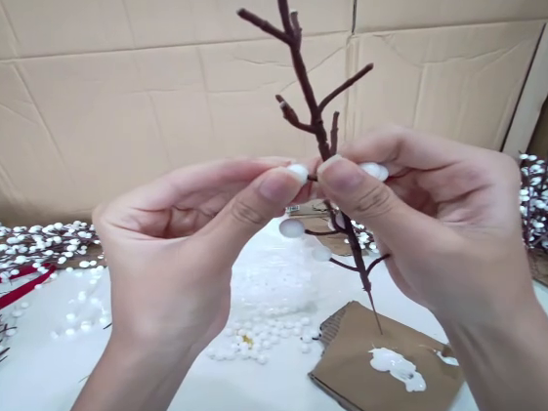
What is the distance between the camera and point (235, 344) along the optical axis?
359 mm

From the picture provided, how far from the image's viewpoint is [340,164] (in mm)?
108

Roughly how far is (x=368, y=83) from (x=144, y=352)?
2.025 ft

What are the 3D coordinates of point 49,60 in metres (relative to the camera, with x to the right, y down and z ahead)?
(-0.371, -0.320, 0.498)

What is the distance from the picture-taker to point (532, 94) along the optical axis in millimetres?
602

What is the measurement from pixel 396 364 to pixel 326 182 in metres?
0.325

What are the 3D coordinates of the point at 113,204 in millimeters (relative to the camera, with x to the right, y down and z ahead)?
(-64, 0, 120)

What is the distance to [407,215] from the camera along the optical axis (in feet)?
0.350

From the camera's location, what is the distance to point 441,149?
0.114 metres

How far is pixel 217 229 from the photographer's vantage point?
4.25 inches

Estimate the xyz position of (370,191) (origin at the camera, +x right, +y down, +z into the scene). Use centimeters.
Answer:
(3.3, -0.6, 11.2)

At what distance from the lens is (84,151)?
59.4cm

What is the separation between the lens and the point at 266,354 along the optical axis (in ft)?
1.150

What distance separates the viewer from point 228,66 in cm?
53.2
